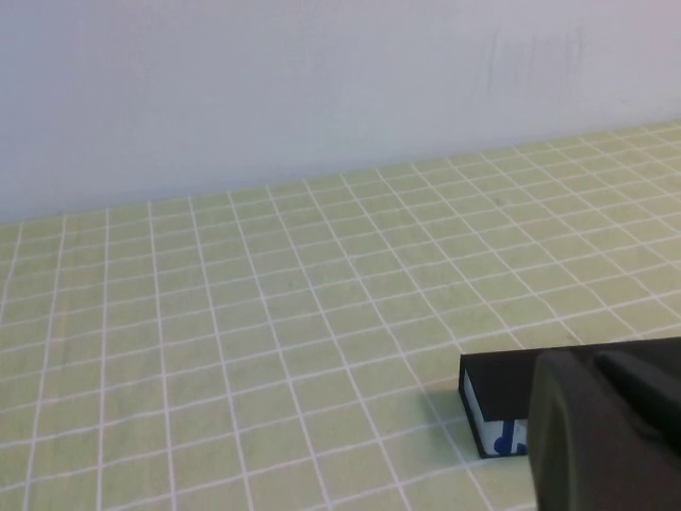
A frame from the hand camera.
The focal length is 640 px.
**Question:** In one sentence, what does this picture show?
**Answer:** It shows a pale green gridded surface in front of a plain wall, with a dark box-like object at the lower right partly hidden by a blurry dark shape.

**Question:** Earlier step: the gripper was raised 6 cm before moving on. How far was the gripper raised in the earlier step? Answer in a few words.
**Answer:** 6 cm

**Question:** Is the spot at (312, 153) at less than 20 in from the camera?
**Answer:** no

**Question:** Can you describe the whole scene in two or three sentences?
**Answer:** A pale green surface marked with a grid of white lines stretches across most of the view, with a plain, pale bluish wall behind it. At the lower right sits a black-topped, box-like object with a white and blue side. A blurry dark shape, probably part of the gripper, covers some of it.

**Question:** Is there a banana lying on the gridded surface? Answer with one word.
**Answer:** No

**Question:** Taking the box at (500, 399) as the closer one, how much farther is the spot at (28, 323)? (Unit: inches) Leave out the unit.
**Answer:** 6.8

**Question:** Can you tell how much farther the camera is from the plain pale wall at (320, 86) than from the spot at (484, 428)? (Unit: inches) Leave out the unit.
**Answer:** 12.7

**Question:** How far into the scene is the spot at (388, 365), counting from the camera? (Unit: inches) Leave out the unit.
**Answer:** 20.7

